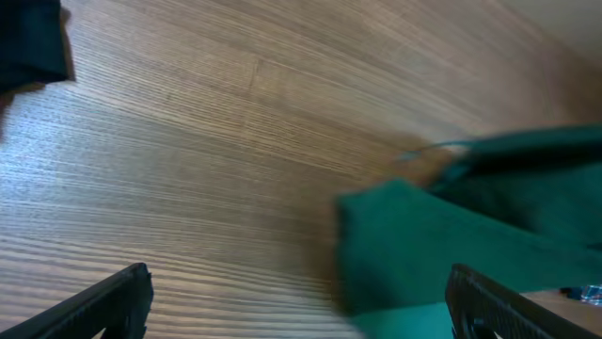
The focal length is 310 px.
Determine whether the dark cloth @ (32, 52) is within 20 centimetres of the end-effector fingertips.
no
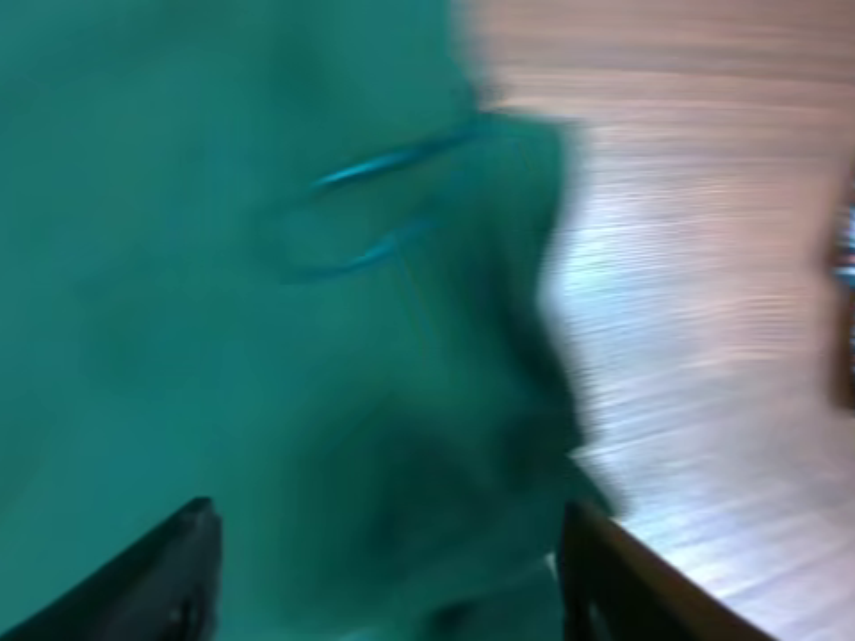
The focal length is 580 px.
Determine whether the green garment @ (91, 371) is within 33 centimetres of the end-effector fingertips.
yes
